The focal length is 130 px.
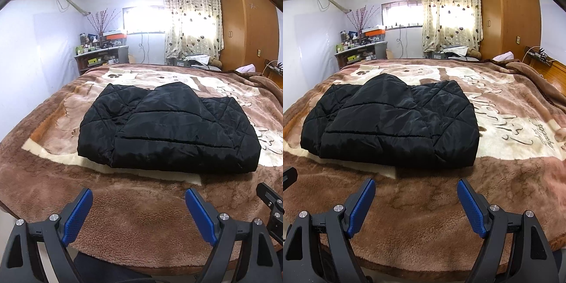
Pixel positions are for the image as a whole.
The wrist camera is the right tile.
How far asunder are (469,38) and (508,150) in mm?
2018

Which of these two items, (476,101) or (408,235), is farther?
(476,101)

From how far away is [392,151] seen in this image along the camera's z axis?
0.891 ft

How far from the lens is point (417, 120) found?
0.937 ft

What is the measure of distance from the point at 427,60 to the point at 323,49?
1534 millimetres

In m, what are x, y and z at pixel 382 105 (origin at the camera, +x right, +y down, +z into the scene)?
(-0.098, -0.087, 0.298)

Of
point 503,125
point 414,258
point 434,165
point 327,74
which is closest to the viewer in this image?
point 414,258

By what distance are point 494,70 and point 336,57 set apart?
2161mm

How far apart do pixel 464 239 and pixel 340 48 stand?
244.2 centimetres

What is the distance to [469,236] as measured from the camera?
0.614 ft

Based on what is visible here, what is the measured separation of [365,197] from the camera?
0.276ft

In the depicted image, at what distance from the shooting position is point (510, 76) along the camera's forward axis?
0.775 metres

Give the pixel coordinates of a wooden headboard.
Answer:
(564,74)

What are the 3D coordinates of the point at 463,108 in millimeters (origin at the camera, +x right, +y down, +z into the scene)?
(97, -82, 314)

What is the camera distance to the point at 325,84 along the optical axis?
2.224ft

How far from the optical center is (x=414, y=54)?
1.828m

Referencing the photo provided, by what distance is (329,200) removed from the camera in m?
0.204

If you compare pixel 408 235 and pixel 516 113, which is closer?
pixel 408 235
